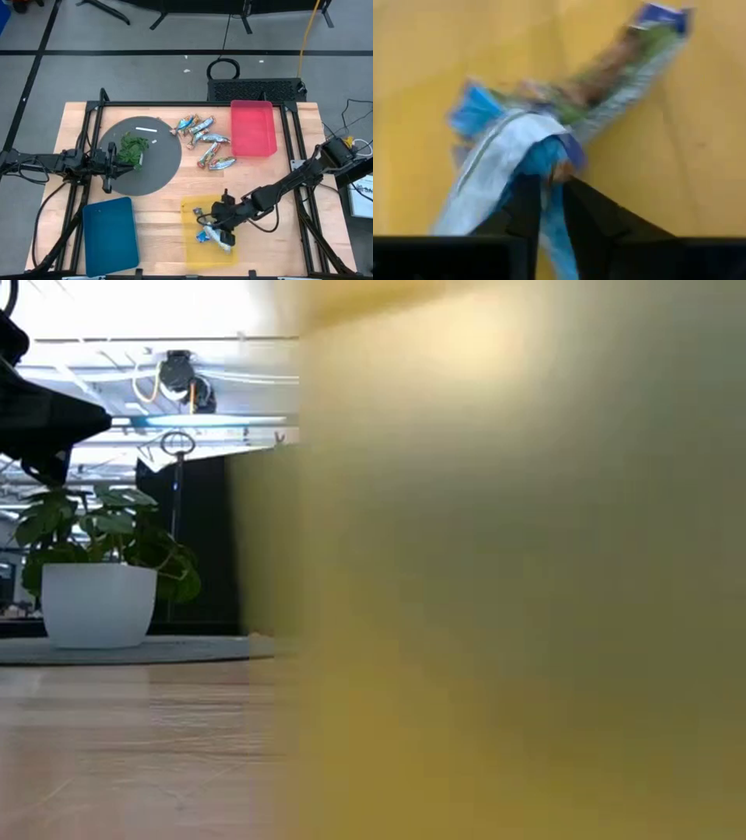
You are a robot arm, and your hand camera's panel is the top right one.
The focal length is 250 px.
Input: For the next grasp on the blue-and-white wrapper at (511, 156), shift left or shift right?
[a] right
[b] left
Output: [b]
